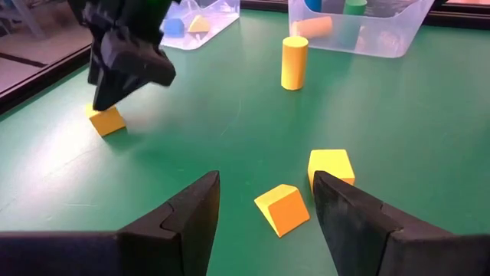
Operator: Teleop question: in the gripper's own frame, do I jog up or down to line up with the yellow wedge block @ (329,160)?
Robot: Down
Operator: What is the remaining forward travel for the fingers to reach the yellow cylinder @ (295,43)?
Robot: About 21.8 centimeters
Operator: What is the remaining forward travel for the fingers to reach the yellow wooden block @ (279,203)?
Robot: About 6.7 centimeters
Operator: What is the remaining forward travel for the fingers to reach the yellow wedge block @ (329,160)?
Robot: About 9.0 centimeters
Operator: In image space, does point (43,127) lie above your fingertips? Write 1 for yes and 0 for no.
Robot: 1
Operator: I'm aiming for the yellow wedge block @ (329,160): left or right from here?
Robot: Right
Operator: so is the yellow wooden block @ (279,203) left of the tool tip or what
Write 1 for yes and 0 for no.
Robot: 0
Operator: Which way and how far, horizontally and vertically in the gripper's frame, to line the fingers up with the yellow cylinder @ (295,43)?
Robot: Right by 4.6 centimeters; up by 6.4 centimeters
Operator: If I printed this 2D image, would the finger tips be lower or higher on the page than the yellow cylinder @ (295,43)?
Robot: Lower
